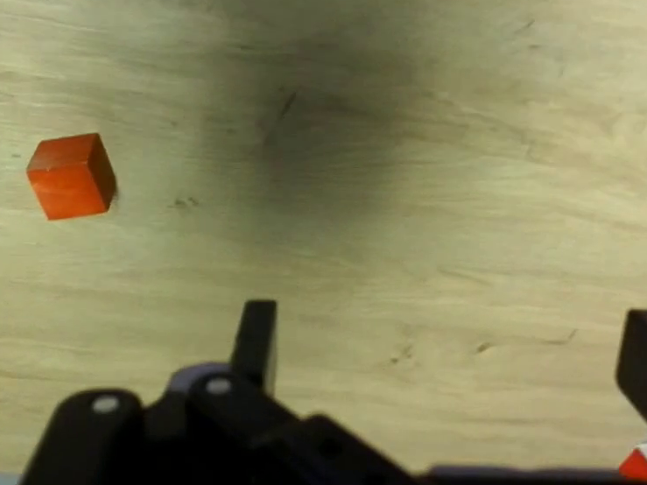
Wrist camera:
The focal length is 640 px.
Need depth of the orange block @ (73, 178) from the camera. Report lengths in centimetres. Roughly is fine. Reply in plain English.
The orange block @ (73, 178) lies at roughly 39 centimetres from the camera.
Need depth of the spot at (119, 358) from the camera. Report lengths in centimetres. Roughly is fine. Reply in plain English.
The spot at (119, 358) lies at roughly 54 centimetres from the camera.
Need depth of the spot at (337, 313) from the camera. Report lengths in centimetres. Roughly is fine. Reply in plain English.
The spot at (337, 313) lies at roughly 54 centimetres from the camera.
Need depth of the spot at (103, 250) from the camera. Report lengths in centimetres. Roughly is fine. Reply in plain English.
The spot at (103, 250) lies at roughly 47 centimetres from the camera.
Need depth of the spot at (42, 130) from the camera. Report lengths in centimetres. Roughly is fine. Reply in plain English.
The spot at (42, 130) lies at roughly 41 centimetres from the camera.
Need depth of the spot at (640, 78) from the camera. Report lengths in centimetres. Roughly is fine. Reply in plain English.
The spot at (640, 78) lies at roughly 44 centimetres from the camera.
